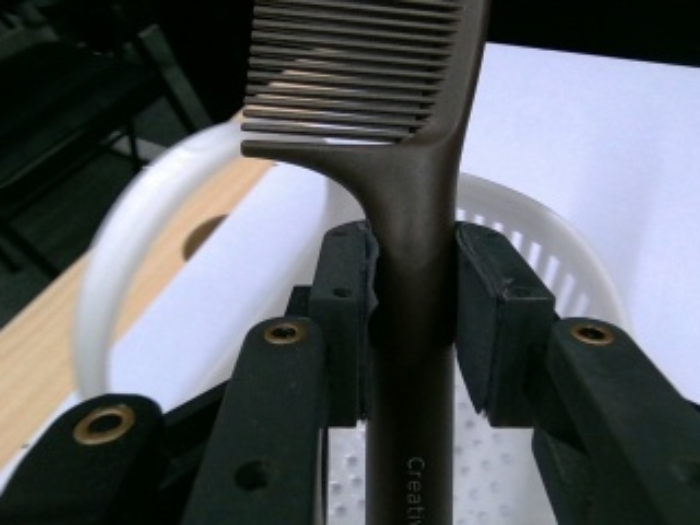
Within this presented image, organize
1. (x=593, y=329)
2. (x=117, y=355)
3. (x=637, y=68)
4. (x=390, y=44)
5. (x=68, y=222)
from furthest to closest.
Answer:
(x=68, y=222) > (x=637, y=68) > (x=117, y=355) > (x=390, y=44) > (x=593, y=329)

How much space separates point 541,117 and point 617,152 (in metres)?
0.057

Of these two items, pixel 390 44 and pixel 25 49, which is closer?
pixel 390 44

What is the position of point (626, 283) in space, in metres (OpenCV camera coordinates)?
(0.135, 0.010, 0.223)

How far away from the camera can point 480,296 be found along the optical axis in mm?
85

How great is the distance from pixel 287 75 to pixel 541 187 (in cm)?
21.4

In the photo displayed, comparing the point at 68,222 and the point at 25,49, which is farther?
the point at 68,222

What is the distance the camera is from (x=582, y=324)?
7.4 cm

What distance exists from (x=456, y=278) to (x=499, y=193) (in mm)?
57

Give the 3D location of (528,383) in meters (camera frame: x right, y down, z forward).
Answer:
(0.031, 0.021, 0.081)

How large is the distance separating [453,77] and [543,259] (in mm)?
67

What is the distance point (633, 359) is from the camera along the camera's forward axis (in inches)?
2.56

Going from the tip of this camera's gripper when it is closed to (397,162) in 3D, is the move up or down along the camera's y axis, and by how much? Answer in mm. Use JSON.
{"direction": "up", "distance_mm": 23}

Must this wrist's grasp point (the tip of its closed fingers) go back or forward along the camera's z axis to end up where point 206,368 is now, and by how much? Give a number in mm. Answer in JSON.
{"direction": "forward", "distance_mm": 123}

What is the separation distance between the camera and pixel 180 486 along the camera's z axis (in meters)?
0.067

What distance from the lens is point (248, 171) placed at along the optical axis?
0.358m

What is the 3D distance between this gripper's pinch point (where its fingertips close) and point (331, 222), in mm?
178

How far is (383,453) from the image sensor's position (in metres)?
0.100

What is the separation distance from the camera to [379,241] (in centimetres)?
10.0

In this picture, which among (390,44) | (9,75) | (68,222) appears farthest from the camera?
(68,222)

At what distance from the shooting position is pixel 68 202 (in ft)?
4.583

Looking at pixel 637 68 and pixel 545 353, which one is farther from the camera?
pixel 637 68

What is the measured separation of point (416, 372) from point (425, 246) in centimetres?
2.7

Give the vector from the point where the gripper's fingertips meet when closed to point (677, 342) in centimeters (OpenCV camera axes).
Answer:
(12.8, 3.3, 8.9)

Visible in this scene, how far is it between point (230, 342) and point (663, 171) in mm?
261

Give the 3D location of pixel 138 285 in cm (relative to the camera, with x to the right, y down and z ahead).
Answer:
(-13.1, 1.4, 30.4)

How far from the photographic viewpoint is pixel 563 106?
1.045ft
